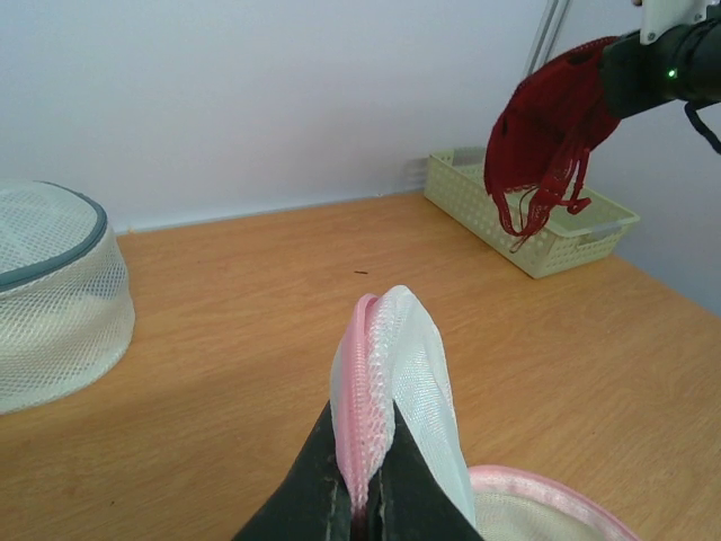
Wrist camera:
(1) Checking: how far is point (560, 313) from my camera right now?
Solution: 0.580m
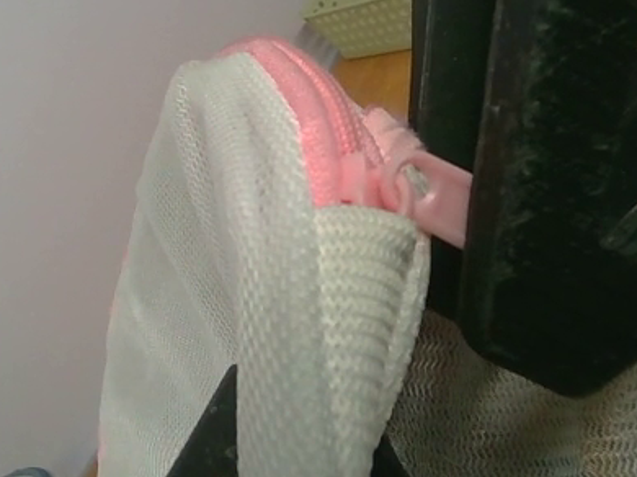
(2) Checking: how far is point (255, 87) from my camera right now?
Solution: 0.093m
